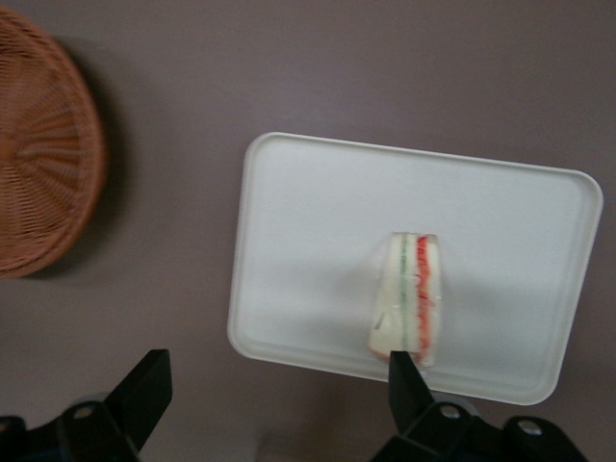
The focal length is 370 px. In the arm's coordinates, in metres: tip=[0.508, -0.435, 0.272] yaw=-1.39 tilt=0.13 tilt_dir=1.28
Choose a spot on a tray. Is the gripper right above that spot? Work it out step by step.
Tray: at (309, 241)
Where the gripper would land: (325, 255)
Offset right in the picture ~ -0.018 m
Offset up in the picture ~ 0.018 m
Picture right, in the arm's axes = (cos(yaw), sin(yaw)) = (cos(-1.39), sin(-1.39)) = (0.180, -0.984)
Picture up, in the arm's axes = (-sin(yaw), cos(yaw)) = (0.984, 0.180)
Move = offset right * picture right + offset up * picture up = -0.018 * (0.180, -0.984) + 0.018 * (0.984, 0.180) = (0.014, 0.021) m
Target = tip + move = (0.508, -0.435) + (0.014, 0.021) = (0.522, -0.414) m
Distance to move = sqrt(0.014**2 + 0.021**2) = 0.025 m
Lined up (within 0.02 m)? 0.025 >= 0.02, so no
